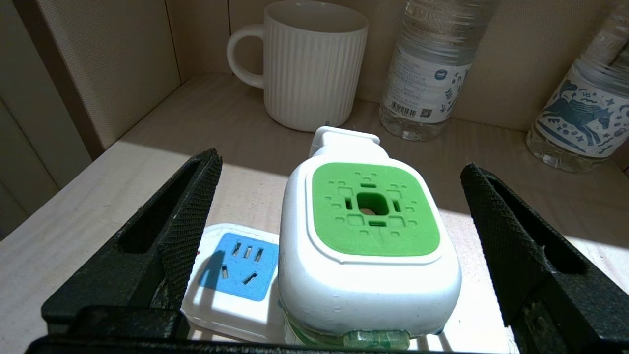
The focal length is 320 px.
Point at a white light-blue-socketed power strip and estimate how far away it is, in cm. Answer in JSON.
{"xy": [230, 305], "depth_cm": 13.6}
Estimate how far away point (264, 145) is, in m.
0.272
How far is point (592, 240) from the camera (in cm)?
22.9
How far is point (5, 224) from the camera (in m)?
0.694
